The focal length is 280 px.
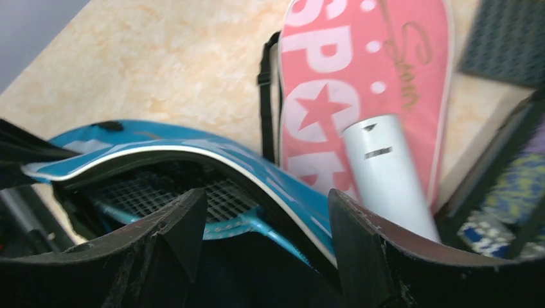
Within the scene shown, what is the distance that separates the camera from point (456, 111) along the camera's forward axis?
1.187 feet

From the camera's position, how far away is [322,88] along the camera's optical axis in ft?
1.242

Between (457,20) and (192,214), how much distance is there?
0.466 m

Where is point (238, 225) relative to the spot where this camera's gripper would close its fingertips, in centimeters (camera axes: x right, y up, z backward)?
(-2.6, -4.0, -9.3)

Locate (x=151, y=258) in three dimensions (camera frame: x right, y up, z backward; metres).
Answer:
(-0.035, -0.030, -0.081)

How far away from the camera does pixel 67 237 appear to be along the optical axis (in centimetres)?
43.6

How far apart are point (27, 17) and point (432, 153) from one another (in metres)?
0.794

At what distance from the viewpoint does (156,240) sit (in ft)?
0.276

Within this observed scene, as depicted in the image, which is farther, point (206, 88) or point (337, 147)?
point (206, 88)

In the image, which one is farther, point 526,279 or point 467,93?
point 467,93

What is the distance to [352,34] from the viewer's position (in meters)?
0.396

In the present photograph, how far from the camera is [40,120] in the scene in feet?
1.694

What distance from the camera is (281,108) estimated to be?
404mm

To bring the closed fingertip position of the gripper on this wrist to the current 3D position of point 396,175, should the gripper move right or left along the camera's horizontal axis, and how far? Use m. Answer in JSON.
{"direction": "right", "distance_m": 0.130}

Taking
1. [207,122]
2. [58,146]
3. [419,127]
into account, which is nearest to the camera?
[58,146]

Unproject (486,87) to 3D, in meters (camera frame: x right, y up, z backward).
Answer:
(0.282, 0.090, -0.362)

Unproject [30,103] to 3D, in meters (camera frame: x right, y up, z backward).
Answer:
(-0.472, 0.102, -0.535)

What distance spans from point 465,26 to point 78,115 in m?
0.647

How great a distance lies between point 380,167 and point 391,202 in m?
0.036

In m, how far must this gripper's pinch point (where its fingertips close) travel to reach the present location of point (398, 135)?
0.203

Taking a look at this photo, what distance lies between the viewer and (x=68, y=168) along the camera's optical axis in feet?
0.648

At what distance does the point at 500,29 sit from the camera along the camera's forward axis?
0.362 m

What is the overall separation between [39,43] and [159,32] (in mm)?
303

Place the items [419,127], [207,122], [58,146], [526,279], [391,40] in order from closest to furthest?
1. [526,279]
2. [58,146]
3. [419,127]
4. [391,40]
5. [207,122]

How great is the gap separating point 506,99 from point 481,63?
0.056 metres

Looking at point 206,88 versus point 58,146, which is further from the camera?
point 206,88

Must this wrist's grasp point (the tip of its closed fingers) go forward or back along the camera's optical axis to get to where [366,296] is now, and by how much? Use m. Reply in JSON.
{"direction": "back", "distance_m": 0.060}
